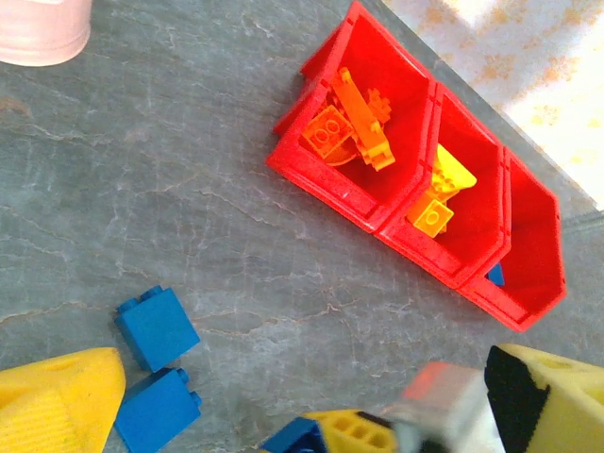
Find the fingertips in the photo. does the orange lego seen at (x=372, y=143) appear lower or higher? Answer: Higher.
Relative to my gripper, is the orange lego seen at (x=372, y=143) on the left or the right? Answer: Right.
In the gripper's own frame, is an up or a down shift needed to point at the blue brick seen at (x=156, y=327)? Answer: Down.
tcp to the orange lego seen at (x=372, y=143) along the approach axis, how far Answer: Approximately 0.250 m.
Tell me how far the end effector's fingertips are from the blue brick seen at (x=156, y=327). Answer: Approximately 0.149 m.
